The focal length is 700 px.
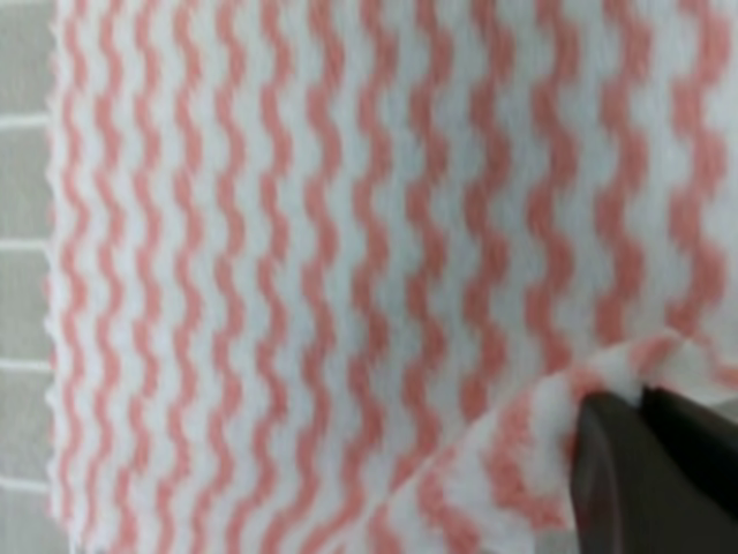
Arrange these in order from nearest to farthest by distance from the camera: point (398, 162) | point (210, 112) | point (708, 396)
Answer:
1. point (708, 396)
2. point (398, 162)
3. point (210, 112)

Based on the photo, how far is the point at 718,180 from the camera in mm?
144

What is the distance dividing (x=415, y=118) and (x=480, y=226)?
0.031 metres

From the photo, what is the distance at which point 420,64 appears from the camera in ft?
0.555

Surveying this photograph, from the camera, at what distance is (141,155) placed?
0.674ft

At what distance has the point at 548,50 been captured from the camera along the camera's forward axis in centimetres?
15.7

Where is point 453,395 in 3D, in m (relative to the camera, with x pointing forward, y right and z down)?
(0.167, 0.023, 0.023)

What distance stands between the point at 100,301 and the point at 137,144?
4.9 cm

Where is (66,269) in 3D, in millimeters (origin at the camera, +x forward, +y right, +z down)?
(221, -91, -9)

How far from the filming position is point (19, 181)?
0.230 metres

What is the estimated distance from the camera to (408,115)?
171 mm

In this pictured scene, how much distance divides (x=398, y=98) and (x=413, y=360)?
6.4 centimetres

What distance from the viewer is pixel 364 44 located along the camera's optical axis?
6.89 inches

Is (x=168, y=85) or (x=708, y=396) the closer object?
(x=708, y=396)

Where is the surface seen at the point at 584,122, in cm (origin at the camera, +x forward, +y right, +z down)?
(15.4, 5.0, -3.8)

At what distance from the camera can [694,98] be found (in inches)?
5.72

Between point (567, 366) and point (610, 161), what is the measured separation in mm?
46

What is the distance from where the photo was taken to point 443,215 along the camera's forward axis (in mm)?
168

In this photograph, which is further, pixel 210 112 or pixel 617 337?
pixel 210 112

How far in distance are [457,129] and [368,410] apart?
72 mm

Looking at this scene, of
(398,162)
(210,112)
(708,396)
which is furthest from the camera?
(210,112)

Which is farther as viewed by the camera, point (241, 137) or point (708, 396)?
point (241, 137)
